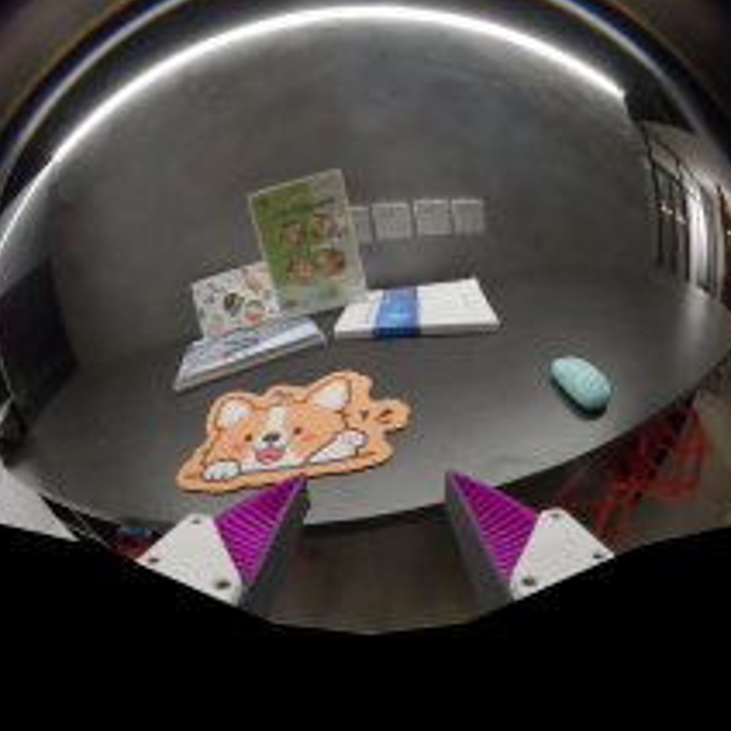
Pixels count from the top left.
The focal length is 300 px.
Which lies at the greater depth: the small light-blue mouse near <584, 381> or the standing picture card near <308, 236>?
the standing picture card

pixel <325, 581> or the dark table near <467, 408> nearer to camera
the dark table near <467, 408>

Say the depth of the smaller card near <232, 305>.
27.2 in

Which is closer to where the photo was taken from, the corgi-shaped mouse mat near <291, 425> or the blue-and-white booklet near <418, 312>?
the corgi-shaped mouse mat

